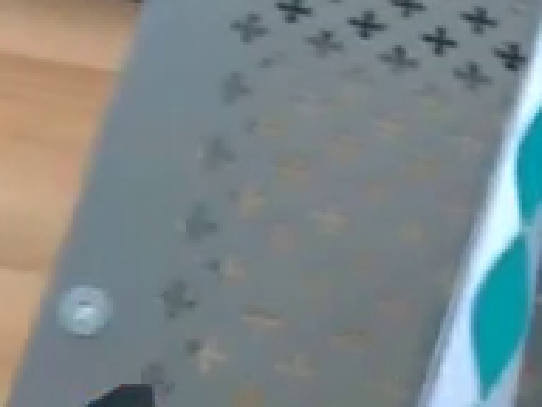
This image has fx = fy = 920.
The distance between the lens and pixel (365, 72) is 7.7 in.
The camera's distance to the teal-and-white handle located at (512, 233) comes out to 6.8 in.
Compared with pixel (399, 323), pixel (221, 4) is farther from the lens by 1.4 in.
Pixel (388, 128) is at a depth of 7.4 in.
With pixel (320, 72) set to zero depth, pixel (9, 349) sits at 4.9 in.
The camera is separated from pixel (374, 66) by 7.7 in.
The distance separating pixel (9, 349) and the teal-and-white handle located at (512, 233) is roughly 8.1 in.
